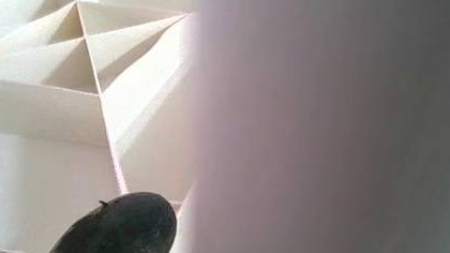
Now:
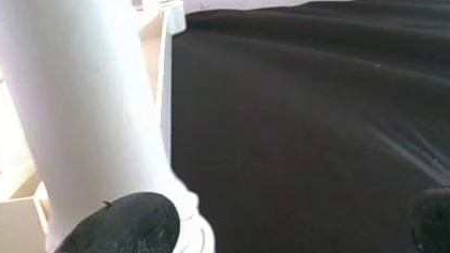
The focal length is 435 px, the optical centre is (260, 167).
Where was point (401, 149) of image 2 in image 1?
out of view
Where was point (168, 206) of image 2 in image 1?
on the gripper
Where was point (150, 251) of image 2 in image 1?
on the gripper
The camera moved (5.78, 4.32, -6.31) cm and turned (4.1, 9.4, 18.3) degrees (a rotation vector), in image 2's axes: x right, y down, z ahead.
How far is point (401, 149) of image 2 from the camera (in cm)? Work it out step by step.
Same point in image 1: out of view, so can't triangulate
Depth ≈ 30.9 cm
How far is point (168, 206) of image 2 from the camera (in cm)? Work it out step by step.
Same point in image 1: it moves with the camera, so can't triangulate
Depth ≈ 9.9 cm
